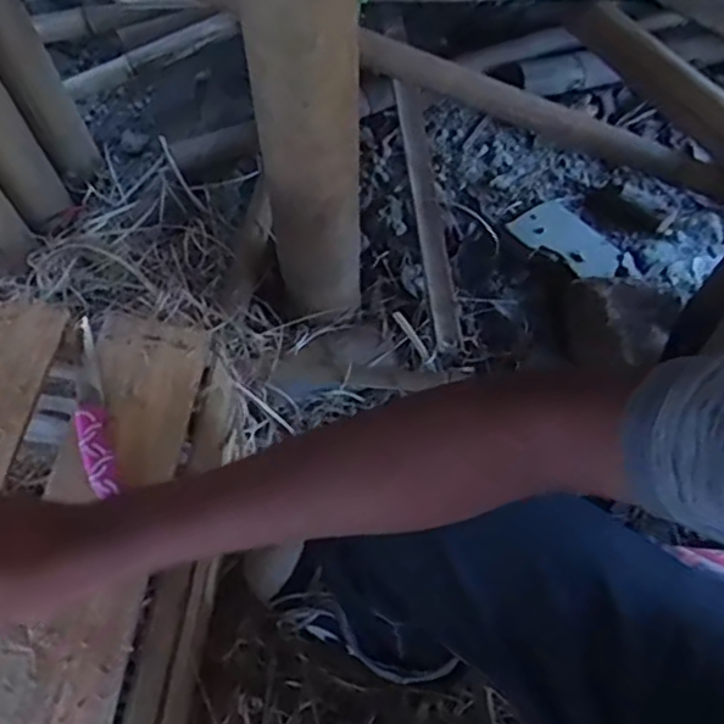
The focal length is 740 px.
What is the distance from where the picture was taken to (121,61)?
3.655 feet

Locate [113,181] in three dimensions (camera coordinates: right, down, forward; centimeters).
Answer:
(-38.2, -27.8, 114.5)

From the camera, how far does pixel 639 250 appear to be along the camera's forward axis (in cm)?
108.7

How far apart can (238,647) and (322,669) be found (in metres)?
0.098

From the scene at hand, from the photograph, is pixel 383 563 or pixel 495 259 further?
pixel 495 259

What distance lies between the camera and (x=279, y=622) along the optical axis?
2.712 ft

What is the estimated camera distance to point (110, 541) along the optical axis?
401 millimetres

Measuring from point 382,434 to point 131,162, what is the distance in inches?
36.45

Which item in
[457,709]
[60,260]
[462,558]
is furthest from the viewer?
[60,260]

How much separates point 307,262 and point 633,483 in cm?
57.8

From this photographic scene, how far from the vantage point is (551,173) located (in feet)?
3.791

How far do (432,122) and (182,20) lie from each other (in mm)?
408

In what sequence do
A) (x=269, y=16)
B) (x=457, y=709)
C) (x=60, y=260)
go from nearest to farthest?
(x=269, y=16) < (x=457, y=709) < (x=60, y=260)

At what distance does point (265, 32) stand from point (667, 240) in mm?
732

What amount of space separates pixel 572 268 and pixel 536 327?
0.107 metres

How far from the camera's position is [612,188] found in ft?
3.748

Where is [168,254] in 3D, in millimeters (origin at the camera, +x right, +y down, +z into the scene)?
(-263, -147, 1015)

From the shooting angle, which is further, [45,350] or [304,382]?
[304,382]

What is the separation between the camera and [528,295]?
1.040 metres

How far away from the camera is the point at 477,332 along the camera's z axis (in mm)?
1024

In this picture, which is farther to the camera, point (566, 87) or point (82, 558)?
point (566, 87)

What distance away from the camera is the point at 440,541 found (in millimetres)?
441

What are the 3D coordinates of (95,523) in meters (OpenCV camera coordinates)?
(-0.143, 0.086, 0.399)
